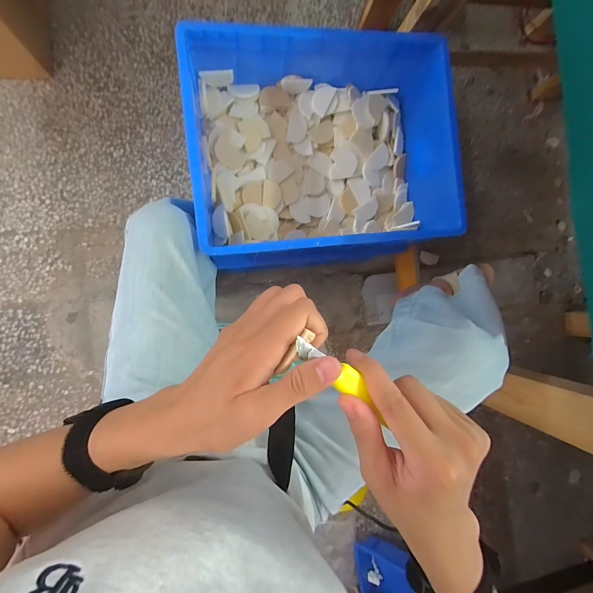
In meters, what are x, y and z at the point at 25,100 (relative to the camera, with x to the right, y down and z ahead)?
(-0.742, -0.536, 0.848)

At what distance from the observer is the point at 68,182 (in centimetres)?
87.5

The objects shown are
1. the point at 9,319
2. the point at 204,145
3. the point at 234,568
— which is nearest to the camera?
the point at 234,568

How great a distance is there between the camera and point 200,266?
21.72 inches

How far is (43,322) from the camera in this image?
0.860 meters

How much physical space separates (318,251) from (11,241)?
0.843 meters

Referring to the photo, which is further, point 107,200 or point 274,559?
point 107,200

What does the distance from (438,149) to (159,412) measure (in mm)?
713

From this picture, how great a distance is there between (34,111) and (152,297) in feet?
2.702

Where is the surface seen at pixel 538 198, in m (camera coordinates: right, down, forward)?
(0.854, -0.345, 1.091)

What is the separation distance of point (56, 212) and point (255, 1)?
86.9 centimetres

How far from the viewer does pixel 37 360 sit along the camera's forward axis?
858mm

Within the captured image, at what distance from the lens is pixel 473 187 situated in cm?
106.6

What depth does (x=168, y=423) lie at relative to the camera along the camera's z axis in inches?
7.56

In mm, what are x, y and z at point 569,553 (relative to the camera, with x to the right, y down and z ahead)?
(894, 841, 1016)

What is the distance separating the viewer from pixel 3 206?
33.33 inches

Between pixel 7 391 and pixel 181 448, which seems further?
pixel 7 391

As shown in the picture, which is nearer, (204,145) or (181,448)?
(181,448)

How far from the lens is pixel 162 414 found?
19.5cm

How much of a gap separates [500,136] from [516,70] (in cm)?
20.3

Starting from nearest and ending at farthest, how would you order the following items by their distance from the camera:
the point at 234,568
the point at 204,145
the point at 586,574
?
1. the point at 234,568
2. the point at 204,145
3. the point at 586,574

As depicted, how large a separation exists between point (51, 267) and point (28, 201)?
0.190m

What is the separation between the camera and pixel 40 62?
83.3 cm
